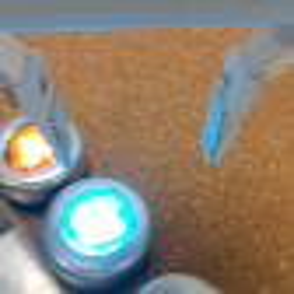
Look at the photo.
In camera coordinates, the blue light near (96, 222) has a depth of 8.7 inches.
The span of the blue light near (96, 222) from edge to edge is 1.7 inches.
